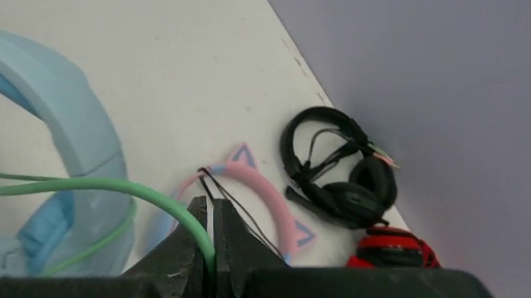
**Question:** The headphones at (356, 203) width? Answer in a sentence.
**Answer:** To fit around the headphones at (356, 203), the fingers should spread 187 mm.

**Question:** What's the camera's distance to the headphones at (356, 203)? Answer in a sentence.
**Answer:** The headphones at (356, 203) sits 566 mm from the camera.

